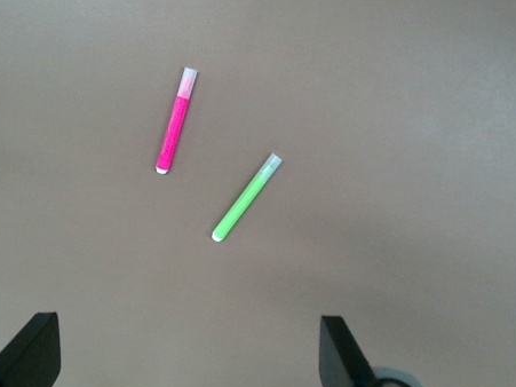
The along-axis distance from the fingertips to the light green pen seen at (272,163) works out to 38.5 centimeters.
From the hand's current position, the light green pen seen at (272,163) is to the right.
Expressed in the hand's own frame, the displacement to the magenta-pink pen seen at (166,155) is 5.6 centimeters to the left, 2.8 centimeters up and 39.0 centimeters forward.
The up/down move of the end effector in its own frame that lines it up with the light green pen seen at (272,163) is 1.8 centimeters up.
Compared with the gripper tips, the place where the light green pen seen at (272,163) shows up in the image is higher.
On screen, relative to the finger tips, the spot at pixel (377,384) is lower.
